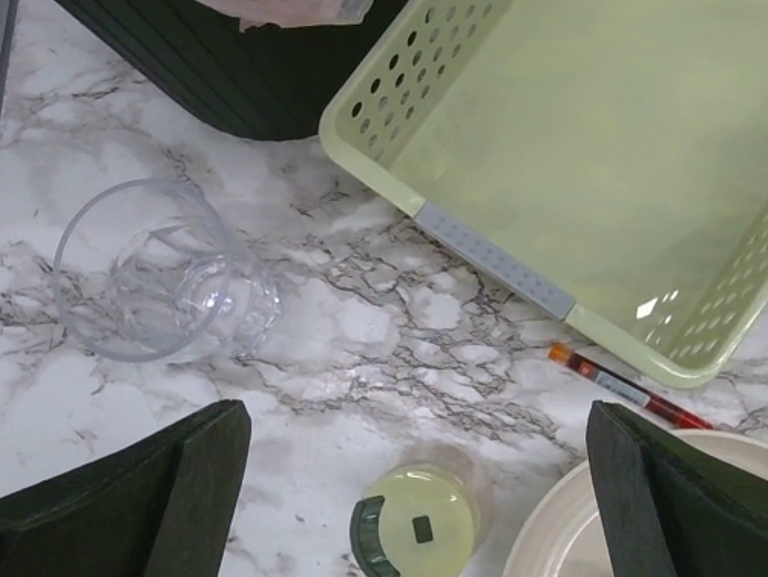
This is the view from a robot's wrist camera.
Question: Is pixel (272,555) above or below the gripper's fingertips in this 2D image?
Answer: Below.

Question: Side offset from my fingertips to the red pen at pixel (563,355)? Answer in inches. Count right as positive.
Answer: 2.9

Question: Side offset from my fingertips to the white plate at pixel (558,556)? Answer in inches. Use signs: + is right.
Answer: 2.7

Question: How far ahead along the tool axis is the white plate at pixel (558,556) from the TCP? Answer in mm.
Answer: 34

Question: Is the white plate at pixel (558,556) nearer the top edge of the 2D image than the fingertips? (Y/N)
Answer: N.

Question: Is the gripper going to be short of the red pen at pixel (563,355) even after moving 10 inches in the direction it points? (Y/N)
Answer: N.

